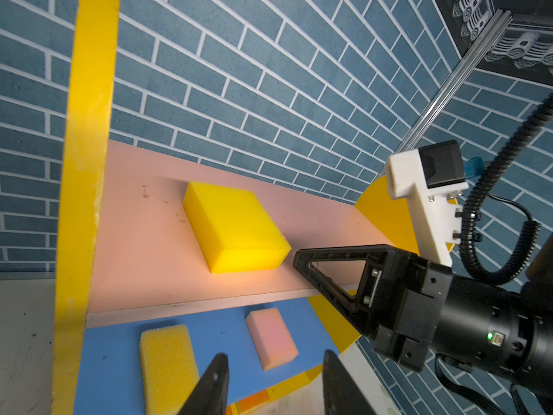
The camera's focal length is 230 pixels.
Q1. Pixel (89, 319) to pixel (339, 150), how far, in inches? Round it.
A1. That's roughly 28 in.

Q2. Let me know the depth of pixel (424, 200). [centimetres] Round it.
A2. Its depth is about 16 cm.

